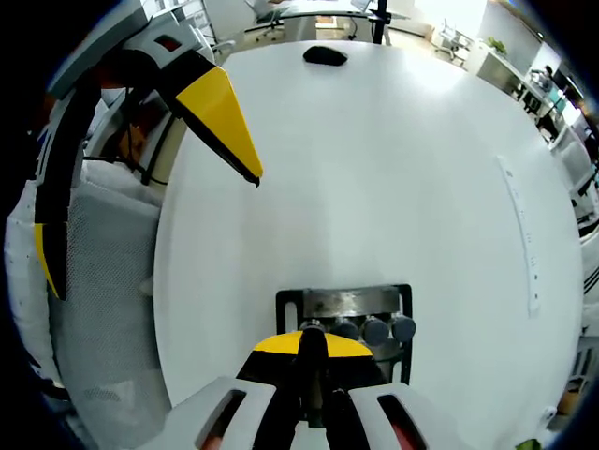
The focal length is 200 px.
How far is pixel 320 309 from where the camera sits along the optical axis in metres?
0.144

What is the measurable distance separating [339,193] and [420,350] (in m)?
0.198

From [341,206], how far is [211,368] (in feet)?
0.781

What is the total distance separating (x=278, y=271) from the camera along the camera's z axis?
0.645 feet

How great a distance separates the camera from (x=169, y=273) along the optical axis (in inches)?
7.95

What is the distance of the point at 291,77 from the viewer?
0.285m

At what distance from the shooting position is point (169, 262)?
0.674 ft

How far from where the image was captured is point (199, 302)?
0.192 m

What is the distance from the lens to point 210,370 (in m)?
0.170

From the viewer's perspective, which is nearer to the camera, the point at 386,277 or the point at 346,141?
the point at 386,277

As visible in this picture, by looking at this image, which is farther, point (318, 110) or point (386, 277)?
point (318, 110)

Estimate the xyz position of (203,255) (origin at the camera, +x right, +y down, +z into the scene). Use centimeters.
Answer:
(-12.2, 1.9, 20.5)

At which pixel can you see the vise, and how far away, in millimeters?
(343, 302), 145 millimeters

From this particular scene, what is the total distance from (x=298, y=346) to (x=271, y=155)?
0.221 m

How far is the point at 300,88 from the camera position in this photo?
0.272m

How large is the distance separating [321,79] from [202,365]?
1.563 ft

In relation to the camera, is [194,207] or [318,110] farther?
[318,110]

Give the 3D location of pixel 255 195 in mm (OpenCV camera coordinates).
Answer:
(-62, -50, 220)
